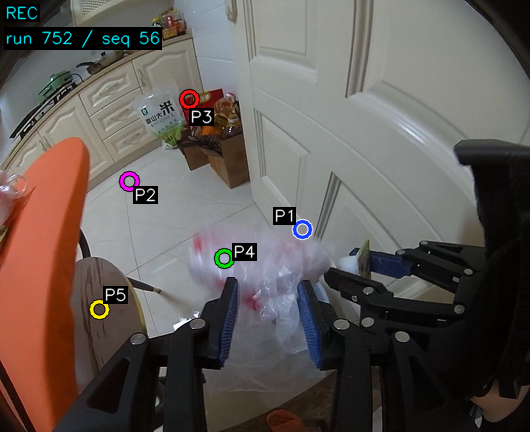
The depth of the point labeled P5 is 0.286 m.
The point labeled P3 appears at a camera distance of 0.815 m.
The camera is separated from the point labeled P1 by 0.541 m.
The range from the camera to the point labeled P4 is 0.127 m.
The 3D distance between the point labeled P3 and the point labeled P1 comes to 0.836 m.
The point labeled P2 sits 1.087 m from the camera.
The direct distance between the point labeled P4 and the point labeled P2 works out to 1.312 m.
